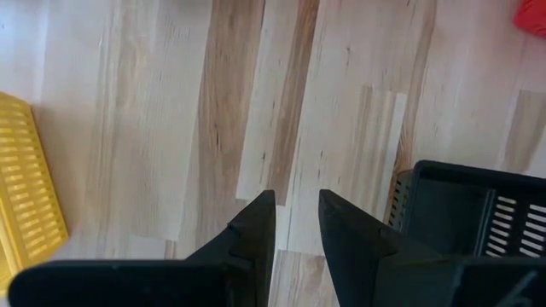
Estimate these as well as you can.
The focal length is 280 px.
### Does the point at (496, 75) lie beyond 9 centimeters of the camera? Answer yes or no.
yes

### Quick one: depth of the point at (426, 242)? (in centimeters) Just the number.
24.4

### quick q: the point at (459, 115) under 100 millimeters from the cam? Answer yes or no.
no

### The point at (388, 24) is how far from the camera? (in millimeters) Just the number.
230

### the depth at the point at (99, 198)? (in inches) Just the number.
9.5

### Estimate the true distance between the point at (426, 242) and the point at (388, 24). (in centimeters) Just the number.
19.2

